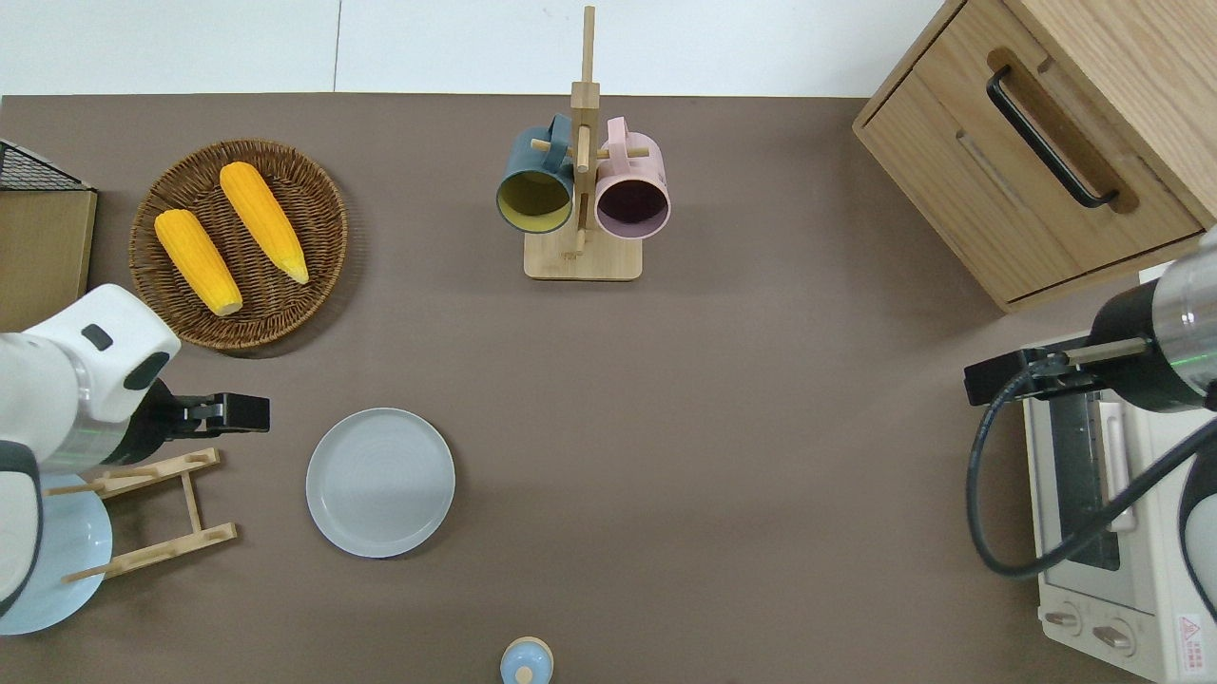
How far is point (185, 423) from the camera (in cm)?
51.6
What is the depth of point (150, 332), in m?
0.437
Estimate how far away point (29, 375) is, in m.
0.377
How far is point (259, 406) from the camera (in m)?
0.566
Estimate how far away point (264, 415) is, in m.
0.567
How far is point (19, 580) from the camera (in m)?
0.353
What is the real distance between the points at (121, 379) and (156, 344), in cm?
2.9
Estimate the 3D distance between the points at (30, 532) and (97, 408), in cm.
8.5
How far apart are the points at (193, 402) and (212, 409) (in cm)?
1.9
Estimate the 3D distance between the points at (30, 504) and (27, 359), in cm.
8.5
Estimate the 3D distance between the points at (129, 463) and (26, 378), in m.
0.135
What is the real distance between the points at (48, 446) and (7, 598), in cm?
8.9
